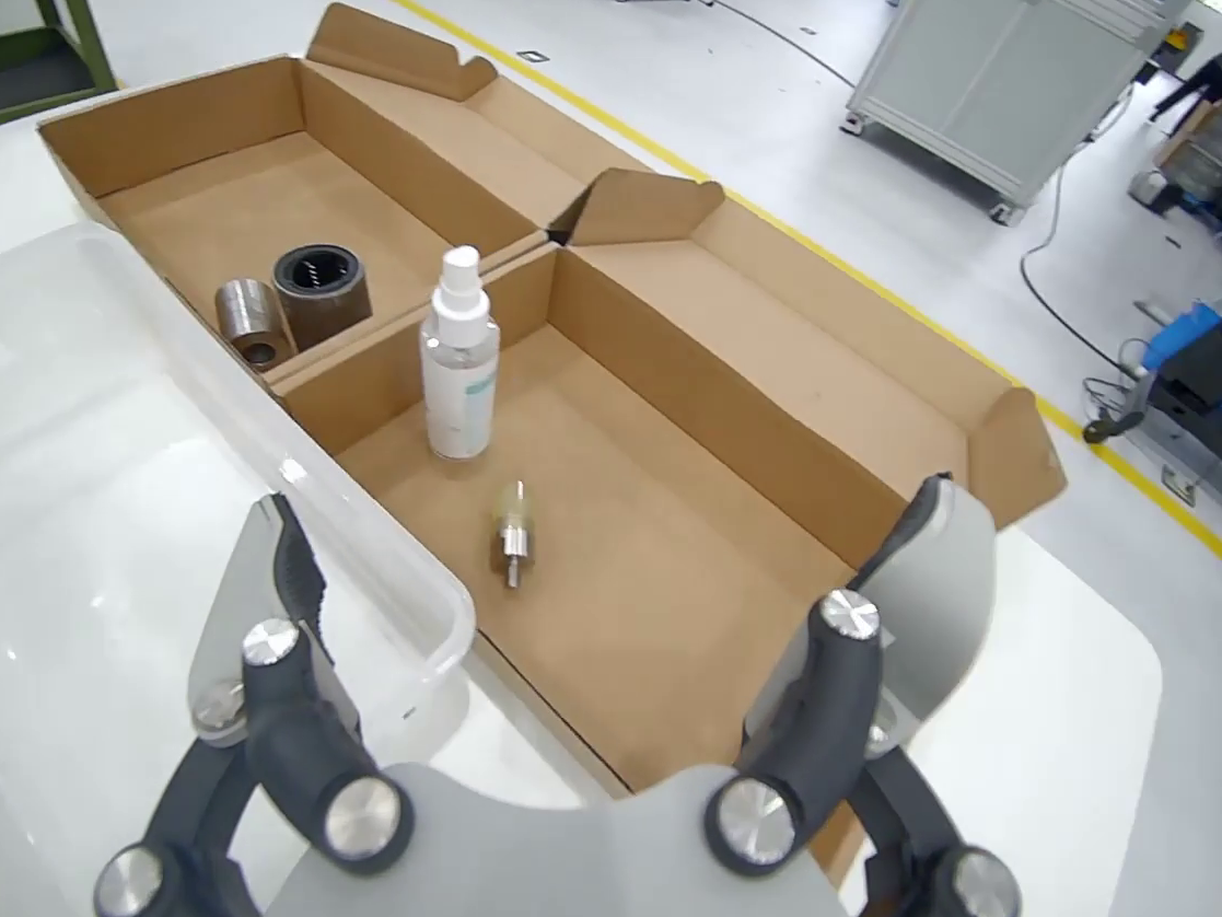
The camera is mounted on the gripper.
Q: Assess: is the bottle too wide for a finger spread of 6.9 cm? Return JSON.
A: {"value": false}
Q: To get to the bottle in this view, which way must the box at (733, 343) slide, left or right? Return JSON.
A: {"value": "left"}
